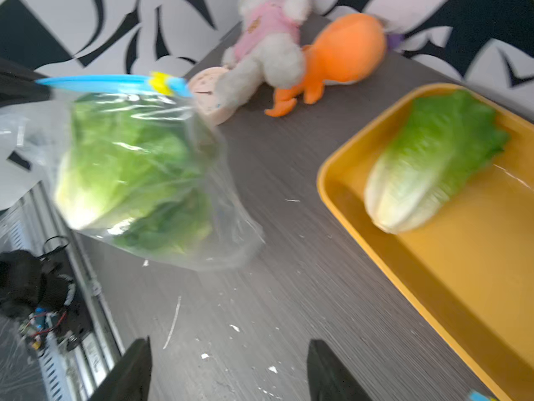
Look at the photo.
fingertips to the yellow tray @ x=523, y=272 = 42 centimetres.
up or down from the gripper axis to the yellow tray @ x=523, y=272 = Down.
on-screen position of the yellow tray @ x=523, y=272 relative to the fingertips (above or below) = Above.
